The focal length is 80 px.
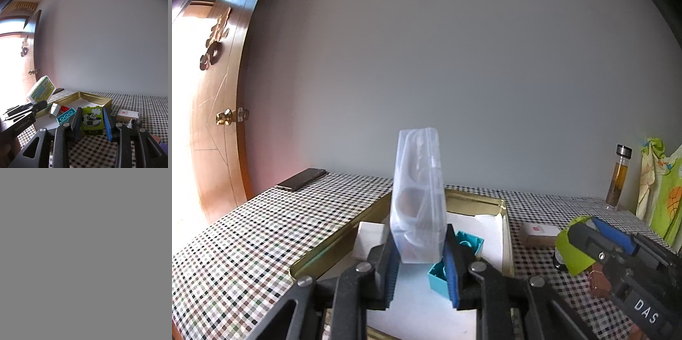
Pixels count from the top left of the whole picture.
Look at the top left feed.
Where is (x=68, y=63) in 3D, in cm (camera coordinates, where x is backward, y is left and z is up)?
(-64.4, 13.4, 17.7)

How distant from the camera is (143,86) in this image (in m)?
0.374

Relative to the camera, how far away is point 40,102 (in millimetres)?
157

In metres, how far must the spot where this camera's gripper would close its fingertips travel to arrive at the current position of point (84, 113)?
0.022

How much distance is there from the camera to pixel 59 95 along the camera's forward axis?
0.535 m

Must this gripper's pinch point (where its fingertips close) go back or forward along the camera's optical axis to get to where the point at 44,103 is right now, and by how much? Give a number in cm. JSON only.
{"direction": "forward", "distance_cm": 3.9}

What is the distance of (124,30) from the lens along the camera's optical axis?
35.6cm

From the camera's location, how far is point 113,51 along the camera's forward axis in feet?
1.413

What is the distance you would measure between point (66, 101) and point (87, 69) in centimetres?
29.0

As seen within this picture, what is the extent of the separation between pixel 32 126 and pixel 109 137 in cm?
29.4

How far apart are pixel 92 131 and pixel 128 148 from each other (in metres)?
0.068

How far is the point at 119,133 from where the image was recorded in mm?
59

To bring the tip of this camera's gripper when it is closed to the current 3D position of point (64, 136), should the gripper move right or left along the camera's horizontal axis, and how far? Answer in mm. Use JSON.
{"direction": "left", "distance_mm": 33}

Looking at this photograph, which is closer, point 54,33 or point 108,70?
point 108,70

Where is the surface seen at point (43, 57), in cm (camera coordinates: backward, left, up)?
(-83.3, 49.2, 32.4)

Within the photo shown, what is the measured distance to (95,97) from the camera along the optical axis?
0.353 metres

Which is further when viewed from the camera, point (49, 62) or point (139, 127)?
point (49, 62)

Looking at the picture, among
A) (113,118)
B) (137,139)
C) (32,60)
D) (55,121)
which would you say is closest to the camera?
(137,139)

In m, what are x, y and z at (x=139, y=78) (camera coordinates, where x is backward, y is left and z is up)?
(-0.380, -0.320, 0.039)

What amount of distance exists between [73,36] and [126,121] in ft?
2.156

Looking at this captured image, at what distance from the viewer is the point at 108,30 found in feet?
1.333

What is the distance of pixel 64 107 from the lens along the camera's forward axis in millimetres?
309

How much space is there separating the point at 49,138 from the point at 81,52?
569 mm

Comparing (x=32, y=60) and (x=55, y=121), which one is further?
(x=32, y=60)

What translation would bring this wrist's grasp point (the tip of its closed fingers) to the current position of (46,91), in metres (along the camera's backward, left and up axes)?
(-0.055, 0.109, 0.028)

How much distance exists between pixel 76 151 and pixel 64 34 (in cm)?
77.2

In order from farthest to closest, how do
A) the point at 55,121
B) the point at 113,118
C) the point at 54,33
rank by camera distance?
the point at 54,33, the point at 55,121, the point at 113,118
